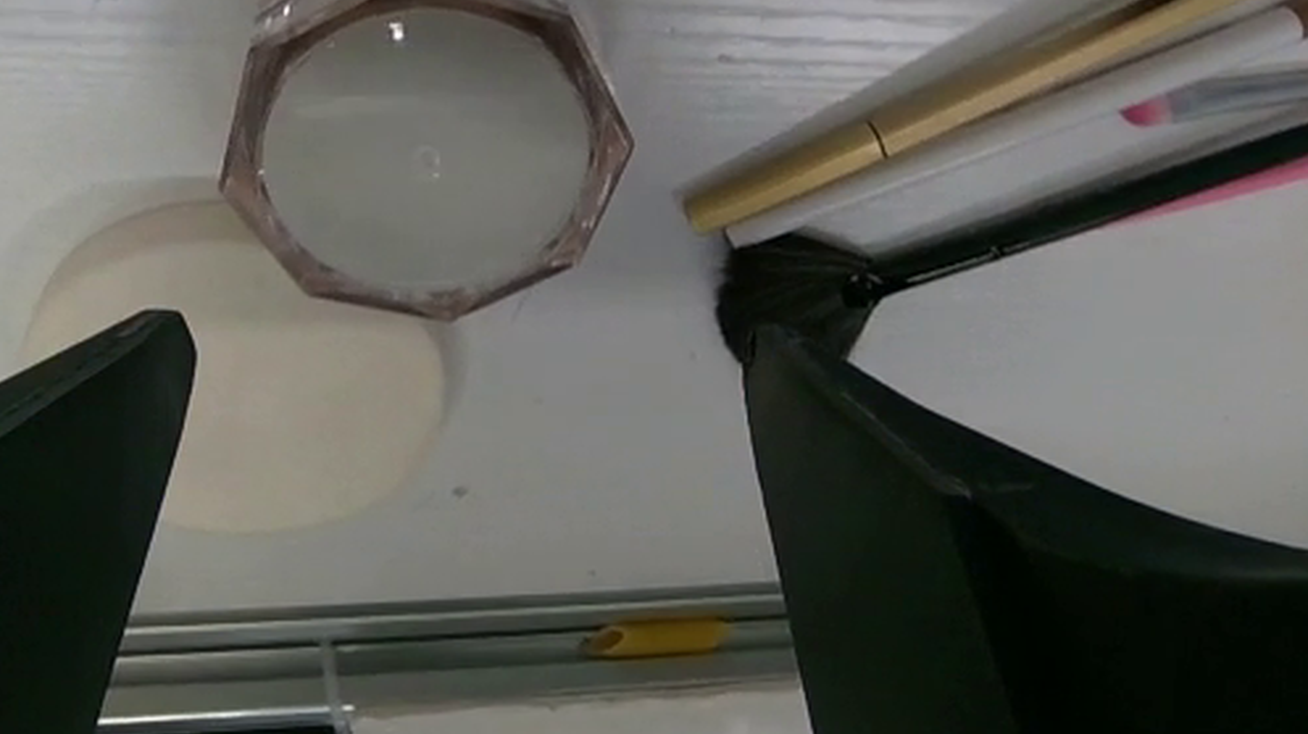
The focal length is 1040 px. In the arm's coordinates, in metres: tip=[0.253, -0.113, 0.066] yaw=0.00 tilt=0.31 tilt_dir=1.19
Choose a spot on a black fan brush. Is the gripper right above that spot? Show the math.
Black fan brush: pixel (798, 282)
Going straight down, the gripper lands at: (445, 219)
Offset right in the image ≈ 0.077 m
Offset up in the image ≈ -0.037 m
Image right, in the arm's axes = (cos(yaw), sin(yaw)) = (cos(0.00), sin(0.00)) = (1.000, 0.000)
Image up, in the arm's axes = (-sin(yaw), cos(yaw)) = (0.000, 1.000)
Move = offset right · image right + offset up · image up = 0.077 · (1.000, 0.000) + (-0.037) · (0.000, 1.000) = (0.077, -0.037) m
Goal = tip + move = (0.253, -0.113) + (0.077, -0.037) = (0.330, -0.150) m
Length of the move = √(0.077² + (-0.037)²) = 0.085 m
Lined up (within 0.02 m)? 0.085 ≥ 0.02, so no
